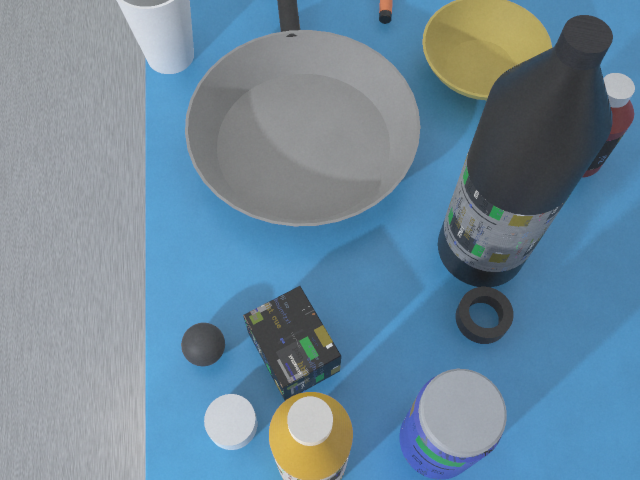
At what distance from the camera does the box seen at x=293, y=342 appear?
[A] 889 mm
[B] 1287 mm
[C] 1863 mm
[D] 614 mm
[D]
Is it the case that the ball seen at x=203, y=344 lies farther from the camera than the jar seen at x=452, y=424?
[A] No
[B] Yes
[B]
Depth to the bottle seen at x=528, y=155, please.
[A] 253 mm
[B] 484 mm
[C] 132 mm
[B]
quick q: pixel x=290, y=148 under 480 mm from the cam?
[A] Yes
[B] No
[B]
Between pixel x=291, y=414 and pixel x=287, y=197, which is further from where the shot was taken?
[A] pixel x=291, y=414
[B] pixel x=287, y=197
[B]
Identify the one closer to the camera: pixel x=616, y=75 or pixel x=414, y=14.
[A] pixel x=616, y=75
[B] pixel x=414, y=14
[A]
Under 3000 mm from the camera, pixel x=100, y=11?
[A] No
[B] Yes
[B]
